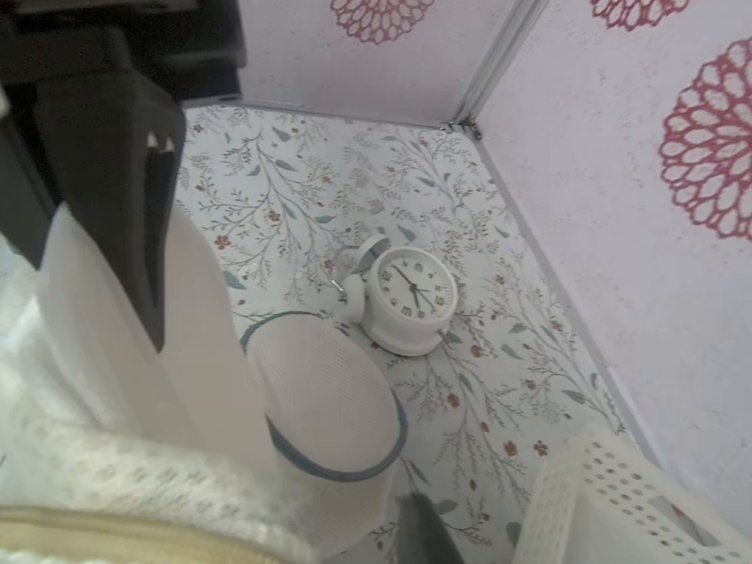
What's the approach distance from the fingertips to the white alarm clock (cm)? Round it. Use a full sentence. Depth-wise, along the approach, the white alarm clock lies in front of the fingers by 37 cm.
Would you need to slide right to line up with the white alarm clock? Yes
